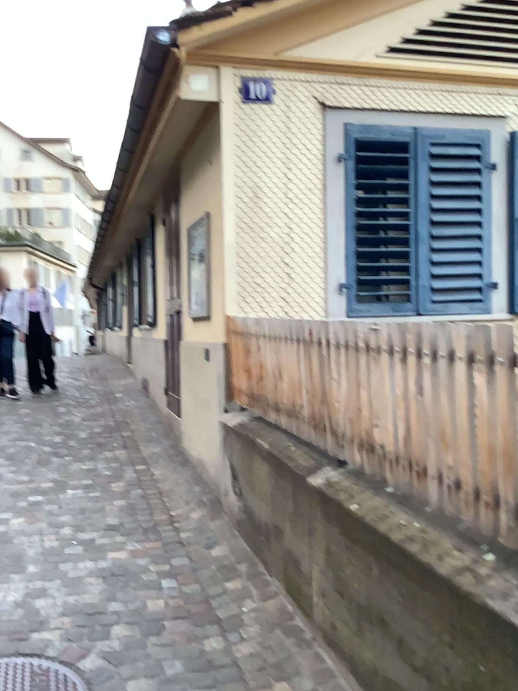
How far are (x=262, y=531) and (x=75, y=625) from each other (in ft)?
3.20

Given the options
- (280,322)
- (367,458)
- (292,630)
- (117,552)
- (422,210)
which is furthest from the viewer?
(422,210)

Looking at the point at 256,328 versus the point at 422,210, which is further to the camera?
the point at 422,210

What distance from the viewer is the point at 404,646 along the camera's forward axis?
1.88m

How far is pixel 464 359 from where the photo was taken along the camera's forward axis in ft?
5.58

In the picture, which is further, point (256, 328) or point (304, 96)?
point (304, 96)

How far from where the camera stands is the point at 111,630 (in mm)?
2642

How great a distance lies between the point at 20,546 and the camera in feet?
11.4

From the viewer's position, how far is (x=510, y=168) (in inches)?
175

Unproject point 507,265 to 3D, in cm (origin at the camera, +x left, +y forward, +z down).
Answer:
(-174, 448, -56)

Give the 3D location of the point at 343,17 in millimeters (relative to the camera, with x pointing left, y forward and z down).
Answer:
(-561, 4192, -2166)

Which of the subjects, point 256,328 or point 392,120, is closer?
point 256,328

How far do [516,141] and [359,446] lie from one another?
10.2ft

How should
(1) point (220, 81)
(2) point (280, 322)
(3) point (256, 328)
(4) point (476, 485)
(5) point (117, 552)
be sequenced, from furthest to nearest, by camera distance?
(1) point (220, 81), (5) point (117, 552), (3) point (256, 328), (2) point (280, 322), (4) point (476, 485)

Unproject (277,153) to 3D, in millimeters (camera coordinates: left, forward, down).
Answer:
(-120, 4144, -1249)

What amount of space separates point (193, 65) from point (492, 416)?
3281mm

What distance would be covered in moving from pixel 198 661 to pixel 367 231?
2.87m

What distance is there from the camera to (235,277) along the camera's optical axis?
4064 mm

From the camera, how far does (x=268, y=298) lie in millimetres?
4105

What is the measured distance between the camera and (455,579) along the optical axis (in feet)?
5.30

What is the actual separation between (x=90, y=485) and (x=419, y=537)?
10.4ft

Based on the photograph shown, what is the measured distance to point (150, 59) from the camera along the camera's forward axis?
4.02m

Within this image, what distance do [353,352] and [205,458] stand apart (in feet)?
8.22
